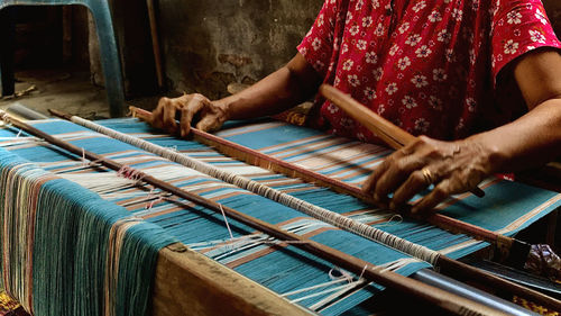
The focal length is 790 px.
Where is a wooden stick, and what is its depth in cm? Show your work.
Pixel: (375, 123)
Endpoints: (320, 87), (484, 196)
Span in the image = √((484 - 320)² + (196 - 87)²) = 197 px
Physical span ≈ 28.0 cm
Depth = focal length · physical span / span in the image = 790 · 28.0 / 197 = 112.3 cm
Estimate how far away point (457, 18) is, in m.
1.296
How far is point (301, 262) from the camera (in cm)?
81.9
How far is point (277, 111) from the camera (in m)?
1.534
